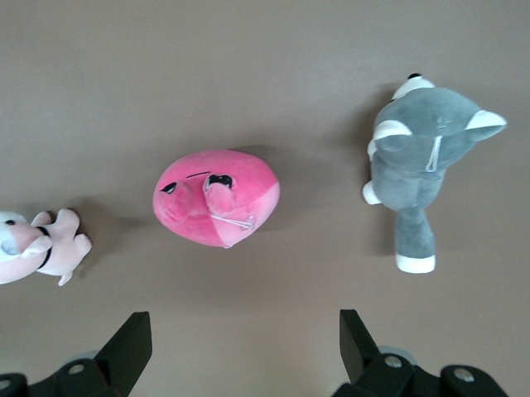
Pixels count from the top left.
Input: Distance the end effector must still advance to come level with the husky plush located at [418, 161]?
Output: 23.1 cm
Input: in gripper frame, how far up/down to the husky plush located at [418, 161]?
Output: up by 8.0 cm
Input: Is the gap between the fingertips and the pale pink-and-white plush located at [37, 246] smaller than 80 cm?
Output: yes
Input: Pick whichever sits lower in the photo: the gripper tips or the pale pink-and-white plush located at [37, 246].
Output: the gripper tips
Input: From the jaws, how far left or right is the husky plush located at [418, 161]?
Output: right by 19.6 cm
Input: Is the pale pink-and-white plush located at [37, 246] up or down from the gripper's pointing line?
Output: down
